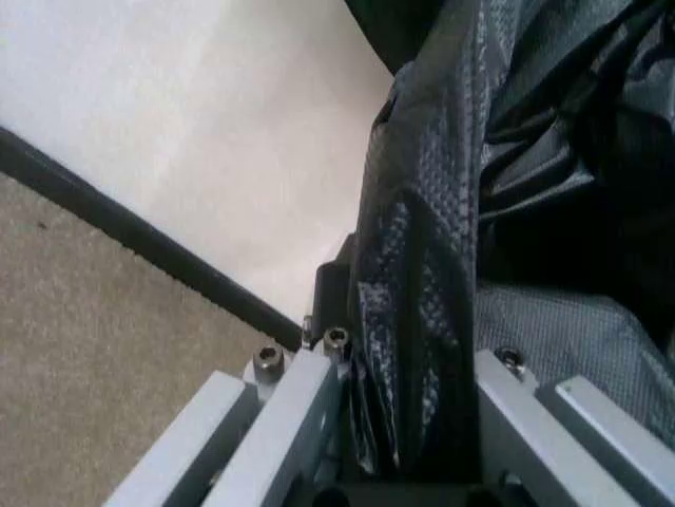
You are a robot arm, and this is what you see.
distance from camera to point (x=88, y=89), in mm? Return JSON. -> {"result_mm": 346}
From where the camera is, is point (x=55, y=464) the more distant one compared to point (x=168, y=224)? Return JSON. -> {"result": false}
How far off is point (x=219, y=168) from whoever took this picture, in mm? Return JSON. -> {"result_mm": 413}
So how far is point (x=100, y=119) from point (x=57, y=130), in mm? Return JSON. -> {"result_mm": 55}
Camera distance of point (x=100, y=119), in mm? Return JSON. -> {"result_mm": 368}
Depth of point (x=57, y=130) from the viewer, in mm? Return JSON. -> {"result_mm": 376}
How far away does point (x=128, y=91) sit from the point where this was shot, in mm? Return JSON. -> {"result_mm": 349}
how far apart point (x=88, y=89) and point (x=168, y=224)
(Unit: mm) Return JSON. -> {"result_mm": 157}
